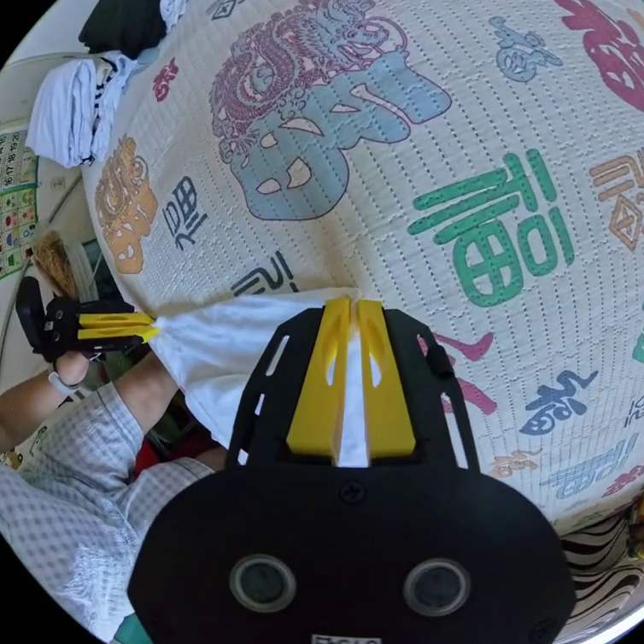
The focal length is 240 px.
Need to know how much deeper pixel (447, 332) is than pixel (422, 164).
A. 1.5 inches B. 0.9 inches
A. 1.5 inches
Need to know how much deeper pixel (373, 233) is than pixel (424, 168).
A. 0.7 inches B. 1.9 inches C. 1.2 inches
C. 1.2 inches
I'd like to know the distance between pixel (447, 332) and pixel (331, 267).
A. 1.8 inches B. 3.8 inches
B. 3.8 inches
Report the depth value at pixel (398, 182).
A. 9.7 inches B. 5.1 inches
B. 5.1 inches
